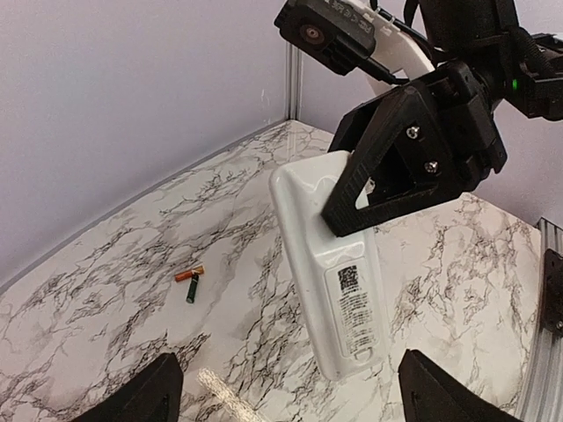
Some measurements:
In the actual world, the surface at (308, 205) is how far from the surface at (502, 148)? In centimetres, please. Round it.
Around 12 cm.
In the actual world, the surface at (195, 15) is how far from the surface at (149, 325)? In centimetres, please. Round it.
Around 56 cm.
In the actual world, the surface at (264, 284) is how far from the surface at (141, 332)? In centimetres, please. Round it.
Around 18 cm.
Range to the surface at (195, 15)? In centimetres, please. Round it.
Around 48 cm.
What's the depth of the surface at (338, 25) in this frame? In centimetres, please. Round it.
Around 13 cm.
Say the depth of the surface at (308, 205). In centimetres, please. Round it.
Around 14 cm.
